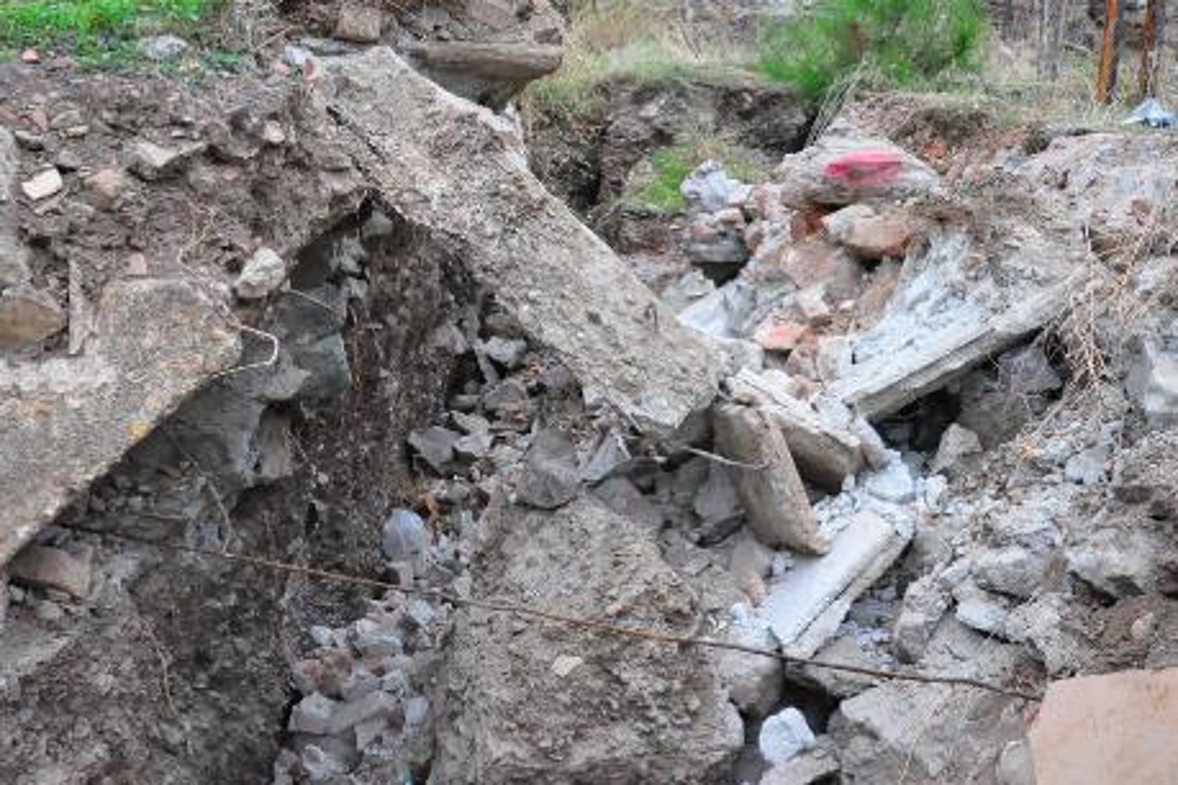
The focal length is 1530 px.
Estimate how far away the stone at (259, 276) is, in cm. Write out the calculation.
Endpoints: (274, 249), (245, 300)
Real size ≈ 17.7 cm
Apparent size = √((274 - 245)² + (300 - 249)²) = 59 px
Distance from the camera = focal length · real size / apparent size = 1530 · 17.7 / 59 = 459.0 cm
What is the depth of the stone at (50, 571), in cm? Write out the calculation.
Endpoints: (10, 561), (93, 582)
Real size ≈ 24.1 cm
Apparent size = √((93 - 10)² + (582 - 561)²) = 86 px
Distance from the camera = focal length · real size / apparent size = 1530 · 24.1 / 86 = 428.8 cm
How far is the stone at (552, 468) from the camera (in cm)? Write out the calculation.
Endpoints: (548, 427), (548, 509)
Real size ≈ 26.1 cm
Apparent size = 509 - 427 = 82 px
Distance from the camera = focal length · real size / apparent size = 1530 · 26.1 / 82 = 487.0 cm
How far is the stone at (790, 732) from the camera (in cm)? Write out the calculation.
Endpoints: (757, 749), (807, 722)
Real size ≈ 16.9 cm
Apparent size = √((807 - 757)² + (749 - 722)²) = 57 px
Distance from the camera = focal length · real size / apparent size = 1530 · 16.9 / 57 = 453.6 cm
